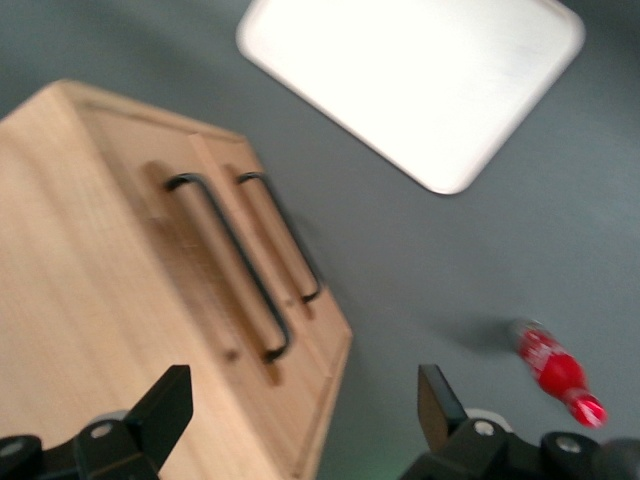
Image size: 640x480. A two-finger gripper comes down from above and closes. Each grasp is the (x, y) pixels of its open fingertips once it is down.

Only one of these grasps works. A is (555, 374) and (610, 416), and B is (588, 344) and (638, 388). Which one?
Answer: A

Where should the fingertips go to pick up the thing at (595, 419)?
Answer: [[556, 409], [591, 380]]

